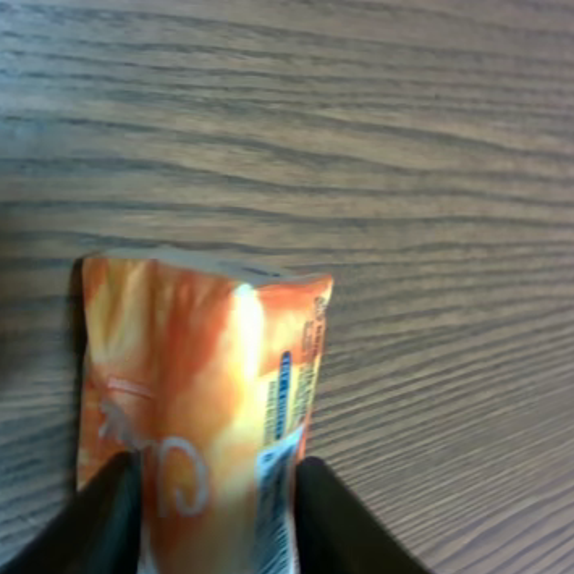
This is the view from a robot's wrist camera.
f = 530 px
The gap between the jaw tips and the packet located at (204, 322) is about 3 centimetres.
